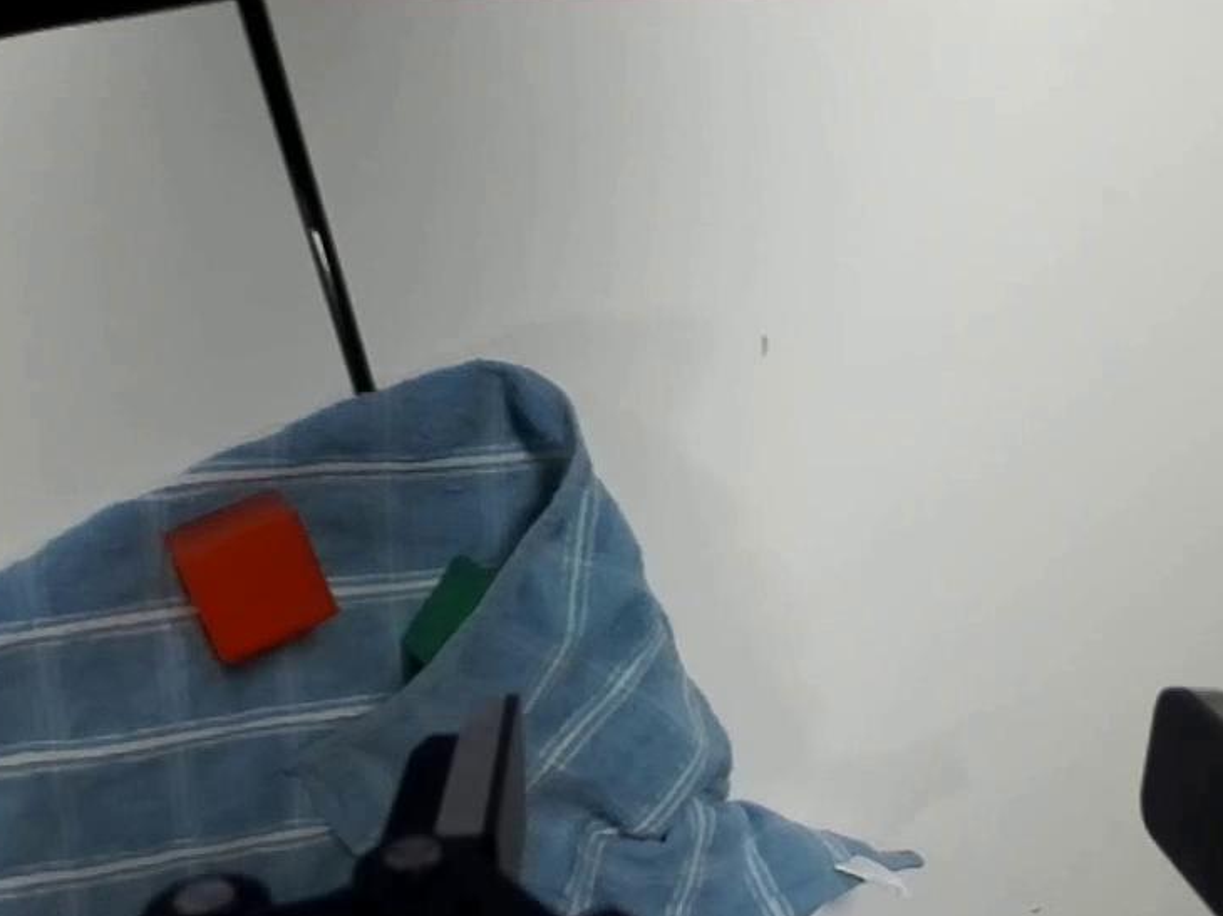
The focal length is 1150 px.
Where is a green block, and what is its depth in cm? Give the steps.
Position in the image: (446, 613)
Edges: (404, 673), (478, 563)
Apparent size = √((478 − 404)² + (673 − 563)²) = 133 px
True size ≈ 6.4 cm
Distance = focal length × true size ÷ apparent size = 1150 × 6.4 ÷ 133 = 55.3 cm
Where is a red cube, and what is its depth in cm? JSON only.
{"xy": [253, 580], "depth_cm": 46.1}
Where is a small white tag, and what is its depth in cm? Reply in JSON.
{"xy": [875, 874], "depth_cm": 62.5}
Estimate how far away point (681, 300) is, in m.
0.561
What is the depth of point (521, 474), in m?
0.546
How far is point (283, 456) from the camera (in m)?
0.496
